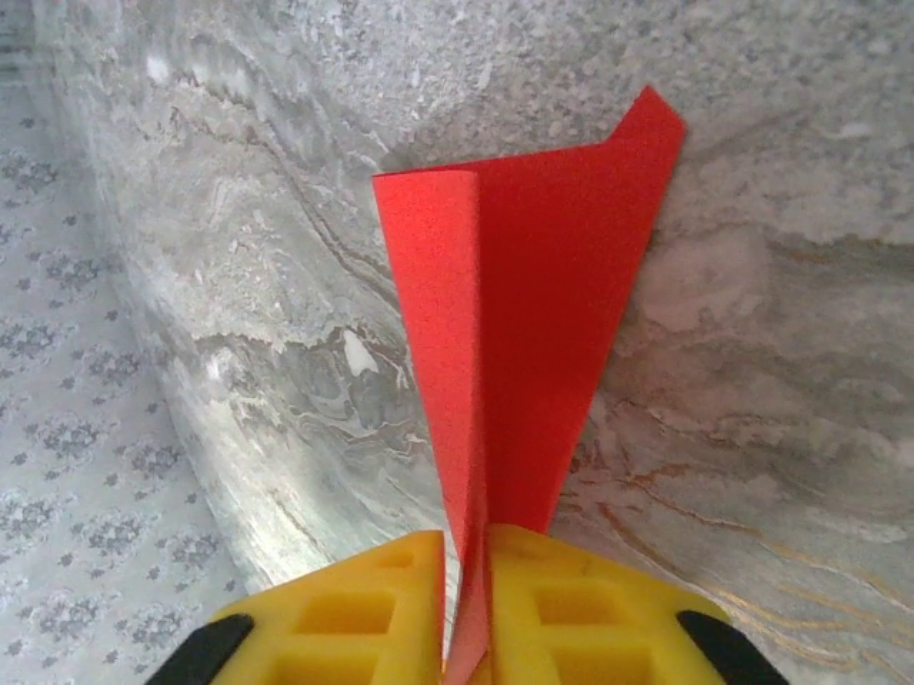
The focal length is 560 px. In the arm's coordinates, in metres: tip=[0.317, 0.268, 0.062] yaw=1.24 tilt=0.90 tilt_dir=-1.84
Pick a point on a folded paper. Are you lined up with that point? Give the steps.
Folded paper: at (529, 314)
Spot straight below the gripper: (629, 444)
Gap right in the image ≈ -0.018 m
Gap up in the image ≈ 0.029 m
Image right, in the arm's axes = (cos(yaw), sin(yaw)) = (cos(1.24), sin(1.24)) = (0.325, 0.946)
Image up, in the arm's axes = (-sin(yaw), cos(yaw)) = (-0.946, 0.325)
Move = gap right × image right + gap up × image up = -0.018 × (0.325, 0.946) + 0.029 × (-0.946, 0.325) = (-0.033, -0.008) m
New position = tip + move = (0.317, 0.268) + (-0.033, -0.008) = (0.284, 0.260) m
Length of the move = √((-0.033)² + (-0.008)²) = 0.034 m
Lined up (within 0.02 m)? 0.034 ≥ 0.02, so no
